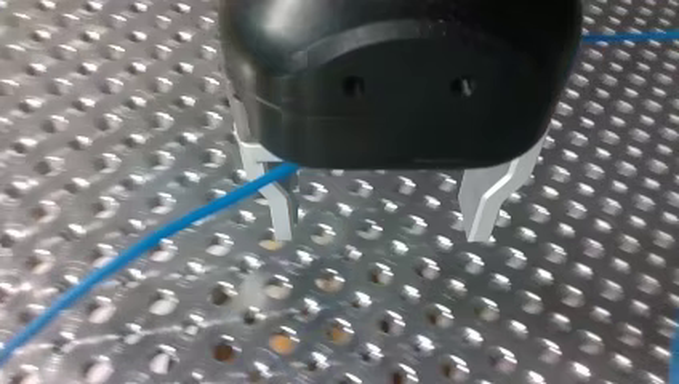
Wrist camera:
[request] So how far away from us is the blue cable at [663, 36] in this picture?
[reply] 12.2 inches
